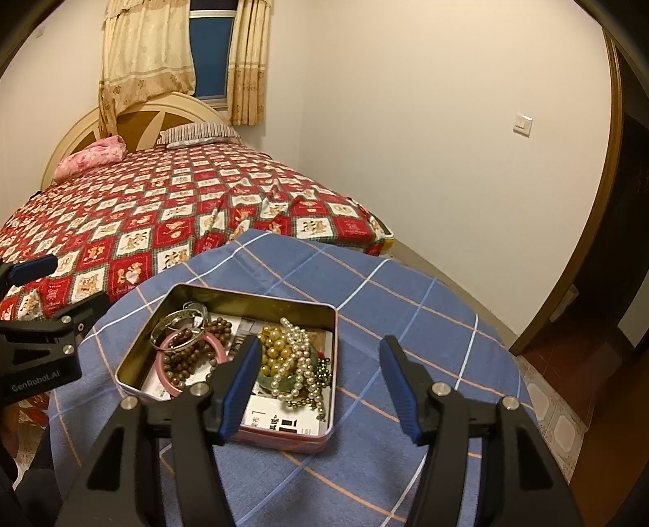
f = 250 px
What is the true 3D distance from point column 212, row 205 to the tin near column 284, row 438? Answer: As the crow flies, point column 212, row 205 to the tin near column 284, row 438 is 538 millimeters.
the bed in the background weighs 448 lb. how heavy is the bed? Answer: the bed weighs 448 lb.
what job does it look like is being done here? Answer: handling or sorting jewellery in a box
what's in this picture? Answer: black gripper jaws reach towards an open box of beads and bangles on a blue checked cloth, with a bed covered in a red patterned bedspread behind it.
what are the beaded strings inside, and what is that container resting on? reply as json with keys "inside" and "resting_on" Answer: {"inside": "a rectangular tin", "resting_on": "a blue checked cloth"}
